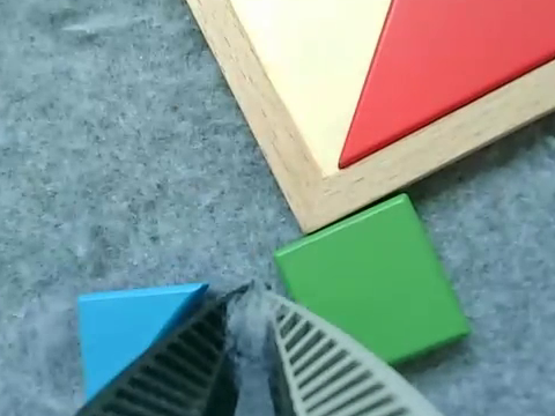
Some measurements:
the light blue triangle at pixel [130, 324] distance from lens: 5.1 inches.
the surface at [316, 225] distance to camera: 4.9 inches.
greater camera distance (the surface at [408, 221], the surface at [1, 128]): The surface at [1, 128].
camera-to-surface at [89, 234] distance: 5.6 inches.
